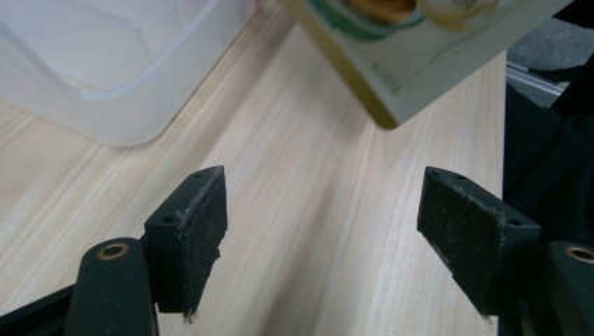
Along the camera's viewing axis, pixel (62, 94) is 11.8 cm out.
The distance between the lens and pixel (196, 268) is 7.5 cm.
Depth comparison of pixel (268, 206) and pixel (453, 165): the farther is pixel (453, 165).
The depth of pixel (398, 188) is 17.5 cm.
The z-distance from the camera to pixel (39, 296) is 13.0 cm.
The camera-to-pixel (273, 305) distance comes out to 13.9 cm.
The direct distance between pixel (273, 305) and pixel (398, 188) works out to 9.3 cm.
